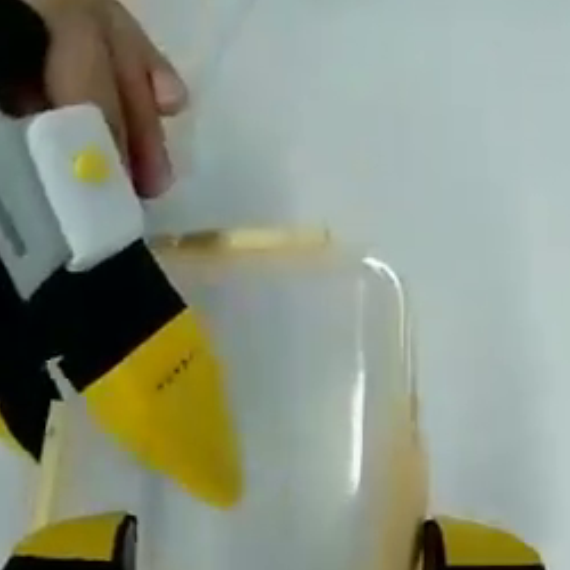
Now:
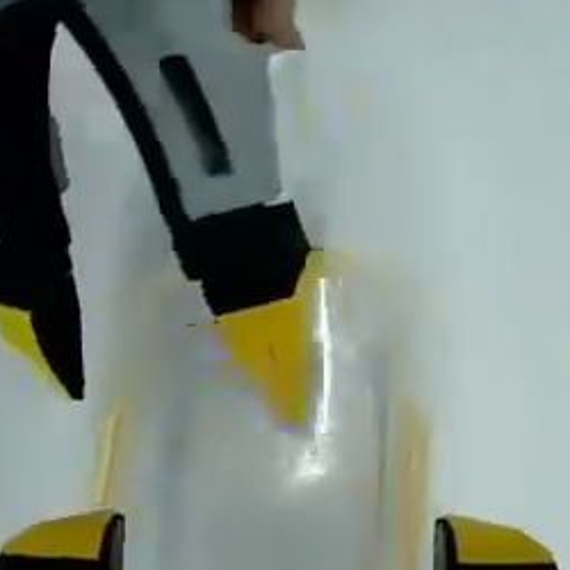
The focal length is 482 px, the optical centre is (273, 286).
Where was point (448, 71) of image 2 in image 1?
[461, 34]
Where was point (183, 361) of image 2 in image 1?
hidden
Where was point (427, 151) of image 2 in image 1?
[443, 120]
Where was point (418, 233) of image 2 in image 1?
[436, 211]
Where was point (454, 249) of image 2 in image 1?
[479, 226]
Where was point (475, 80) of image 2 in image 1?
[492, 41]
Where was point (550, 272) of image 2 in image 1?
out of view
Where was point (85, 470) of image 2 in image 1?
[83, 491]
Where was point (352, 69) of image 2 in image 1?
[357, 43]
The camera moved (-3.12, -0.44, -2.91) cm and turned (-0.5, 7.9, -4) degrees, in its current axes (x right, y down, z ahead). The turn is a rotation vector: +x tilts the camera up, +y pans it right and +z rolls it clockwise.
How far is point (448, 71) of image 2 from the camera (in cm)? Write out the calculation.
In image 1: (461, 34)
Lens distortion: too large to triangulate
Estimated depth ≈ 32.6 cm
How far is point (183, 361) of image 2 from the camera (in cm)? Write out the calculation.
In image 1: hidden, so can't triangulate
Estimated depth ≈ 24.9 cm
